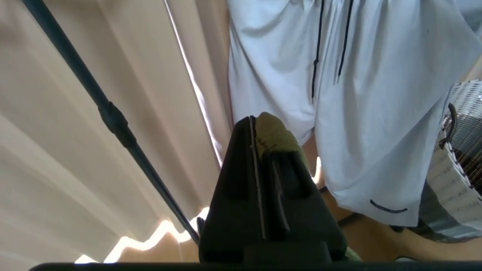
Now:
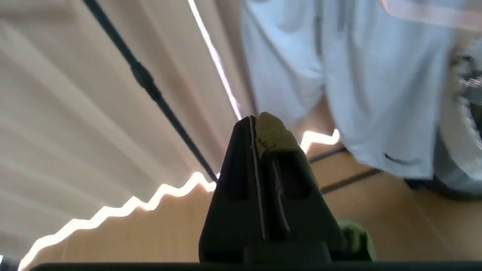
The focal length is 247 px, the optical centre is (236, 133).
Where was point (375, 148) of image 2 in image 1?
[361, 194]
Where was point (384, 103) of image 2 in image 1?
[379, 151]
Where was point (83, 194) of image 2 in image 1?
[14, 256]
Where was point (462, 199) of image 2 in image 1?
[441, 242]
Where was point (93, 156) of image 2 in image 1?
[35, 208]
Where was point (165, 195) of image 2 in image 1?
[126, 248]
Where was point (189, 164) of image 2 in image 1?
[157, 212]
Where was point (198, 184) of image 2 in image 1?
[167, 234]
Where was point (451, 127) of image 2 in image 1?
[434, 173]
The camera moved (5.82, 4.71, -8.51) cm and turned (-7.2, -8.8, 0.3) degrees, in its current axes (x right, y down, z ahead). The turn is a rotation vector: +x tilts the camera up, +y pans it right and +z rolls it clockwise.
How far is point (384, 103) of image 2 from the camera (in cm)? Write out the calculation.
In image 1: (379, 151)
Lens distortion: small
Corrected for the turn = (379, 151) rotated by (7.2, 8.8, -0.3) degrees = (435, 119)
Shift in x = 435 - 384 = 51 px
Pixels from centre = 435 - 236 = 199 px
Depth = (focal length * move right - pixels from centre * move ahead) / shift = (247 * 5.82 - 199 * (-8.51)) / 51 = (1437.54 - (-1693.49)) / 51 = 3131.03 / 51 = 61.4 cm
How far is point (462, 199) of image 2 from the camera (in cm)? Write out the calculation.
In image 1: (441, 242)
Lens distortion: too large to triangulate
Depth ~ 91.4 cm
